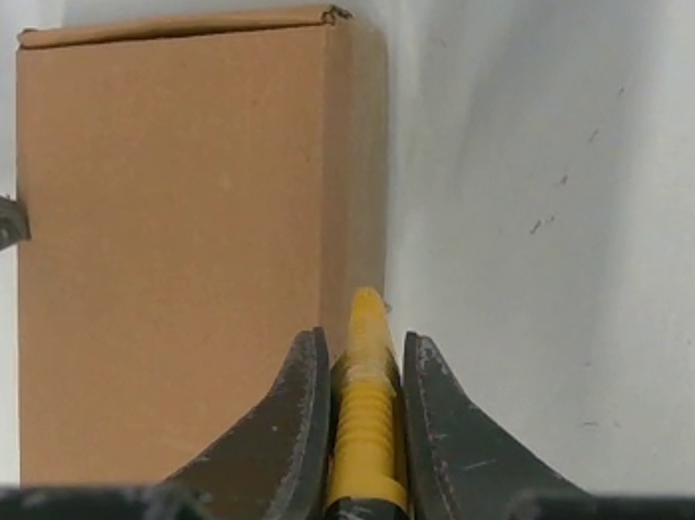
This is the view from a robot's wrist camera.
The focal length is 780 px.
camera range to the yellow-black utility knife located at (365,399) = 4.5 inches
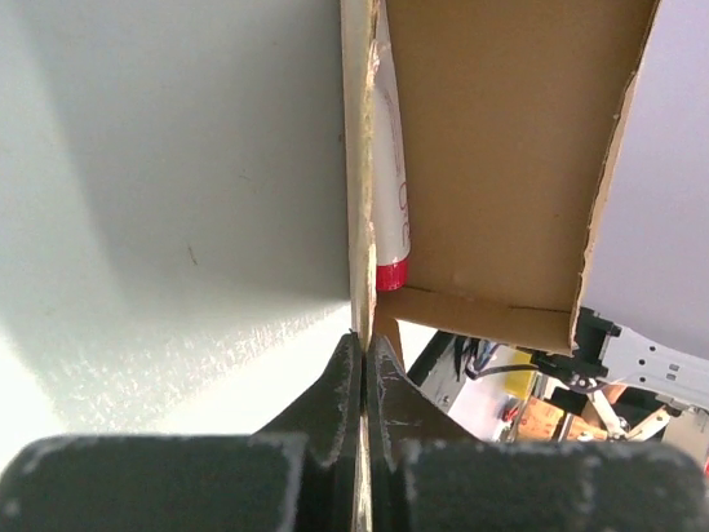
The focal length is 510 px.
camera range to the tube located at (391,194) = 10.6 inches
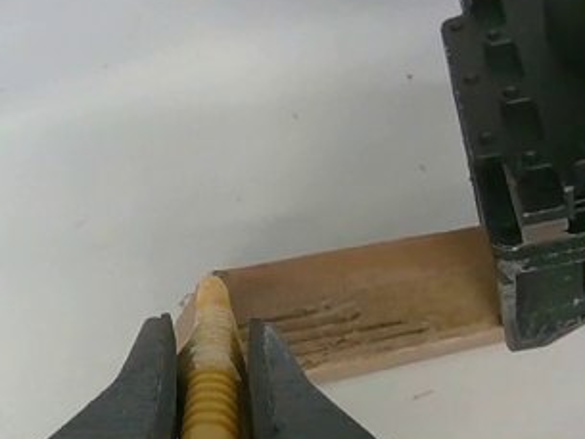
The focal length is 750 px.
camera range to pixel (213,175) = 14.5 inches
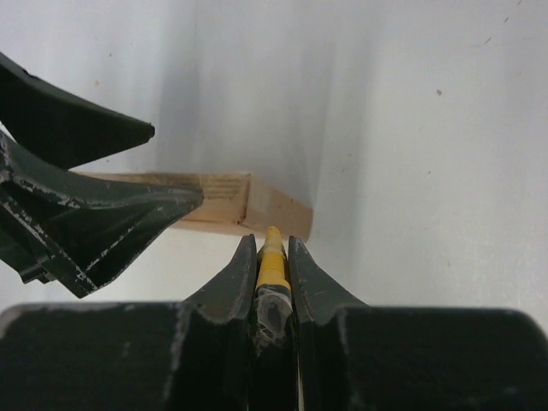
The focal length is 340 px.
camera range to the box located at (274,210) = 9.9 inches
